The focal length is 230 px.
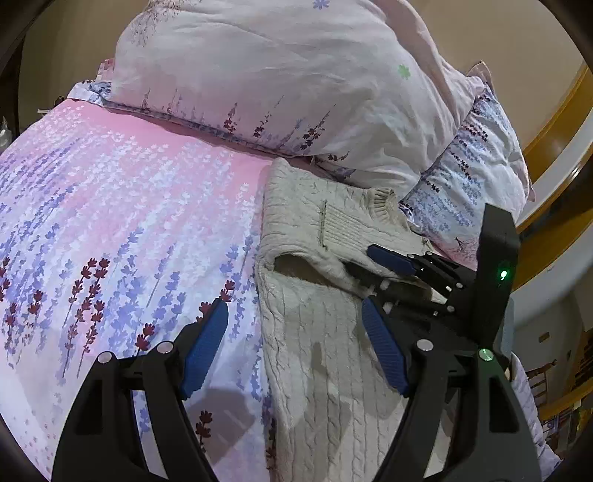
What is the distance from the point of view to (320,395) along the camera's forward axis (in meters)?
0.143

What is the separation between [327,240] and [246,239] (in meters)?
0.080

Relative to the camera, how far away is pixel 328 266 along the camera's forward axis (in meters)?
0.200

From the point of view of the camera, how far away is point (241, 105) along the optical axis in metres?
0.221

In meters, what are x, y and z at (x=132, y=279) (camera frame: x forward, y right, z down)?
(0.128, -0.113, 0.027)

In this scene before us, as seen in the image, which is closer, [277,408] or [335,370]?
[277,408]

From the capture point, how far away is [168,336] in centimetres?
12.2

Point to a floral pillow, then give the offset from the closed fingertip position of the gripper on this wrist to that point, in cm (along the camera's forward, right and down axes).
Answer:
[478,178], offset (21.8, 38.1, -16.5)

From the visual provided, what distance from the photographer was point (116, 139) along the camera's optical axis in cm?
17.9

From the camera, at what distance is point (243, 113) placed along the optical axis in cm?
23.0

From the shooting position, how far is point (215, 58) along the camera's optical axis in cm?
17.5

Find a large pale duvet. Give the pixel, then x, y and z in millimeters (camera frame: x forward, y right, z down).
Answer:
(142, 216), at (158, -126, -20)

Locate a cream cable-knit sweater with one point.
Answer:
(315,352)

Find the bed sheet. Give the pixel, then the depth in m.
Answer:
[130,230], 0.145 m

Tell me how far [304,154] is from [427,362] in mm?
286

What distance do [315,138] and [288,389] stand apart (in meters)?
0.276

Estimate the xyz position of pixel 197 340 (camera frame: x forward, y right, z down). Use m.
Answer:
(0.077, -0.038, 0.038)

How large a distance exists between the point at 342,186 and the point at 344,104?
12.1cm

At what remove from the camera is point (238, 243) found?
0.196 meters

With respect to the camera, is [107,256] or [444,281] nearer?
[107,256]

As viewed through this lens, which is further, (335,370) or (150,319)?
(335,370)
